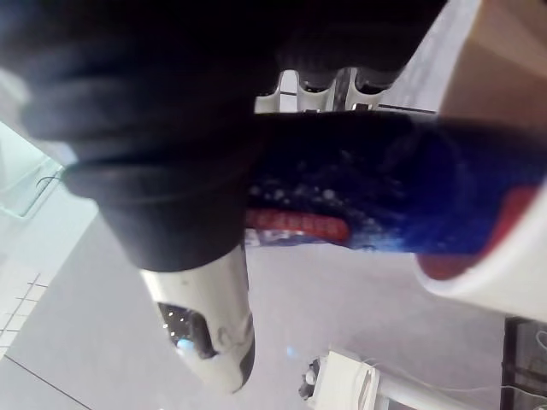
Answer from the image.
**Question:** Say the depth of the spot at pixel (500, 190). (Unit: m)
**Answer:** around 0.055 m

**Question:** Say the depth of the spot at pixel (168, 172). (Unit: m)
**Answer:** around 0.048 m

**Question:** Say the depth of the spot at pixel (360, 49). (Unit: m)
**Answer:** around 0.066 m

**Question:** Say the depth of the spot at pixel (432, 124). (Unit: m)
**Answer:** around 0.060 m

**Question:** Say the depth of the spot at pixel (233, 236). (Unit: m)
**Answer:** around 0.061 m

